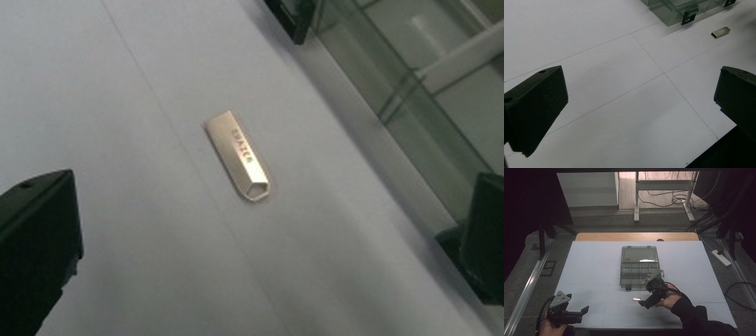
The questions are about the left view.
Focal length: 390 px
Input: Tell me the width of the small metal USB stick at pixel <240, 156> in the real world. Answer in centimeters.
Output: approx. 1.3 cm
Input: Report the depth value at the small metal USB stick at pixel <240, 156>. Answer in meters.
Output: approx. 0.155 m
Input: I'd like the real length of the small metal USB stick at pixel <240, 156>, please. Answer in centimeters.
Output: approx. 3.9 cm
